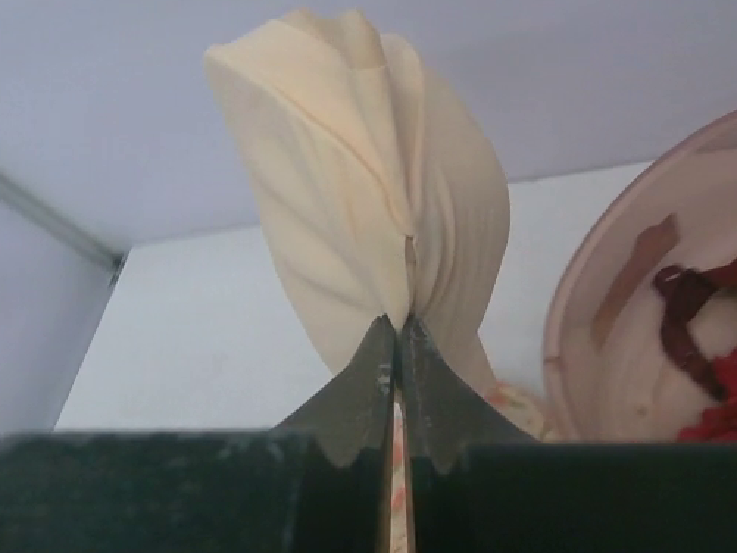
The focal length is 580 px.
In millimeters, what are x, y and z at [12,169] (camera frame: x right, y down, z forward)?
(-538, -162, 892)

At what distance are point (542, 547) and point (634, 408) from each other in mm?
559

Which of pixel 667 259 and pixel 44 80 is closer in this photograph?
pixel 667 259

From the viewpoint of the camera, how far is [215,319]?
2.722 feet

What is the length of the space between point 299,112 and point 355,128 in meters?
0.014

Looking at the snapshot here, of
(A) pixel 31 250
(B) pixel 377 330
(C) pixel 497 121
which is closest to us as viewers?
(B) pixel 377 330

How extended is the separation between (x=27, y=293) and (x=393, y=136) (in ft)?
3.176

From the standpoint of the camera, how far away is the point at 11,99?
74.9 cm

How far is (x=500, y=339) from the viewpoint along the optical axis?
62.1cm

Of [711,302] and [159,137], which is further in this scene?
[159,137]

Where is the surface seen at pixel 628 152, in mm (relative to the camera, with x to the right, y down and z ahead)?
(307, -147, 653)

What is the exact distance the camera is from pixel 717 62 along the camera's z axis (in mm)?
530

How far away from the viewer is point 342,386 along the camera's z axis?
9.8 cm

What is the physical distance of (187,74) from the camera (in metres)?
0.662

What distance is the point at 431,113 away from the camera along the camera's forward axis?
144 mm

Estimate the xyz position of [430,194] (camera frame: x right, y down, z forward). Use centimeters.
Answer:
(1.6, -2.1, 14.4)

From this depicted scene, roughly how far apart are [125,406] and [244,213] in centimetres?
32.3

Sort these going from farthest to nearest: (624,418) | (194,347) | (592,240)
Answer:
(194,347)
(624,418)
(592,240)

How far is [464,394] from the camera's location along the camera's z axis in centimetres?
9.2

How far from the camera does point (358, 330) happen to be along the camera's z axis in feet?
0.505

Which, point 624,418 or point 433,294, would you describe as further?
point 624,418

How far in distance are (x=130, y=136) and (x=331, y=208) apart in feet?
2.382

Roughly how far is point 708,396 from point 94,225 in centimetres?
94.3
